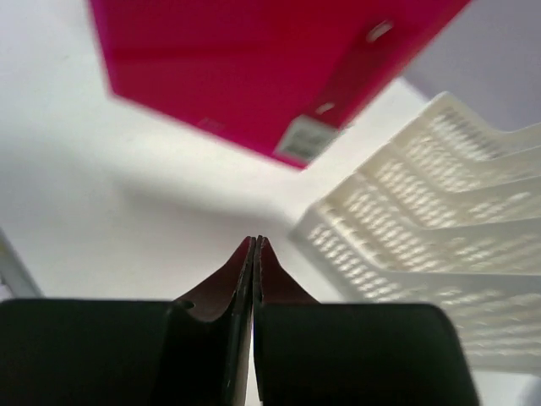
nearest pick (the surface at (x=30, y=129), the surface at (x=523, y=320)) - the surface at (x=523, y=320)
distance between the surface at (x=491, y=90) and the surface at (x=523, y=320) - 44.8 centimeters
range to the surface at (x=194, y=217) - 47.1 centimeters
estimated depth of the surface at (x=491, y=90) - 55.8 centimeters
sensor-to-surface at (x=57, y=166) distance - 47.1 centimeters
